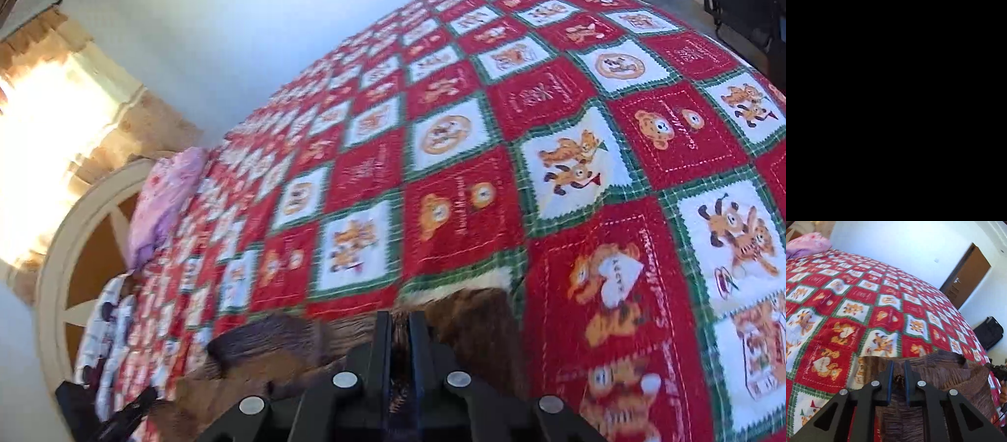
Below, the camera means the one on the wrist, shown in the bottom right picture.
Q: What is the true 3D distance from the bed at x=867, y=306 to the spot at pixel x=972, y=275? Report lengths in millimeters. Answer in a sentence.
A: The segment joining the bed at x=867, y=306 and the spot at pixel x=972, y=275 has a length of 2638 mm.
Q: What is the true 3D distance from the brown knit garment at x=952, y=374 to the spot at pixel x=831, y=310? Report lengths in millimeters. Answer in a sentence.
A: The segment joining the brown knit garment at x=952, y=374 and the spot at pixel x=831, y=310 has a length of 321 mm.
Q: What is the true 3D distance from the spot at pixel x=871, y=253 to the spot at pixel x=951, y=367? Report lengths in millimeters. Answer in a sentence.
A: The segment joining the spot at pixel x=871, y=253 and the spot at pixel x=951, y=367 has a length of 2100 mm.
Q: What is the true 3D distance from the spot at pixel x=973, y=323 to the spot at pixel x=889, y=369? Report lengths in millimeters. Answer in a sentence.
A: The segment joining the spot at pixel x=973, y=323 and the spot at pixel x=889, y=369 has a length of 2622 mm.
Q: Estimate how far from the lens the spot at pixel x=973, y=323 is. Report lengths in millimeters. Answer in a sentence.
A: From the lens, the spot at pixel x=973, y=323 is about 1959 mm away.
Q: Tell me how far into the scene the brown knit garment at x=952, y=374 sits, measured from the camera. Report lengths in millimeters. Answer in a sentence.
A: From the lens, the brown knit garment at x=952, y=374 is about 197 mm away.
